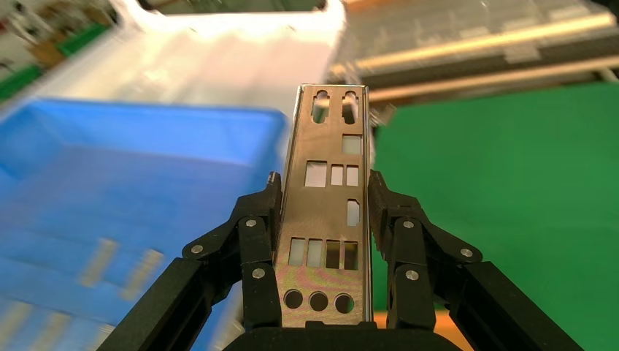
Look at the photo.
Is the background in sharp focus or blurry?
Blurry
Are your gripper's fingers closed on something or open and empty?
Closed on something
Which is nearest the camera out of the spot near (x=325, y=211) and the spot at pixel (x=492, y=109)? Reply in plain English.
The spot near (x=325, y=211), it seems.
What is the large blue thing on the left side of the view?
It is a blue plastic bin with some metallic-looking pieces in it.
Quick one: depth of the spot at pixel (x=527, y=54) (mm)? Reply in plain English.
It's roughly 850 mm from the lens.
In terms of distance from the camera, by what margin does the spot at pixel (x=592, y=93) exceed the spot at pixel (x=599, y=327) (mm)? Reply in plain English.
My estimate is 258 mm.
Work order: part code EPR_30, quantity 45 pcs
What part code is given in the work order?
EPR_30
